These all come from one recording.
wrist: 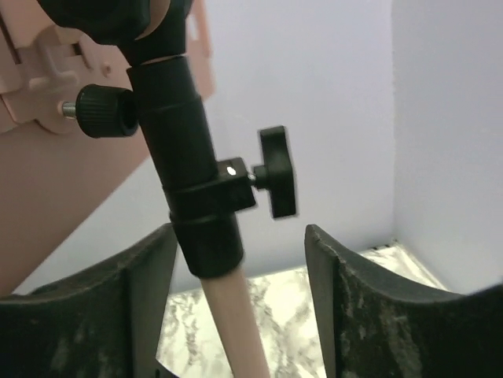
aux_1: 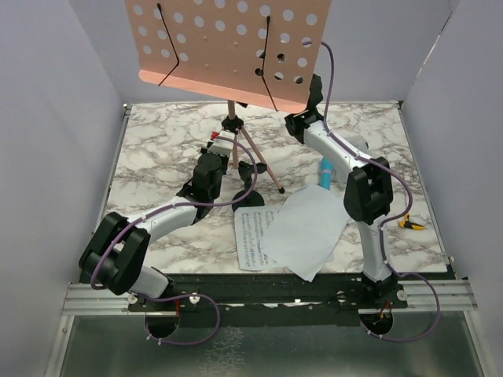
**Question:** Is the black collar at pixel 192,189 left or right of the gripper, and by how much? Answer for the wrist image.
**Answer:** 1.6 cm to the left.

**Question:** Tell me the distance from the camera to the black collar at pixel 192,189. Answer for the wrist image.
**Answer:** Around 10.8 cm.

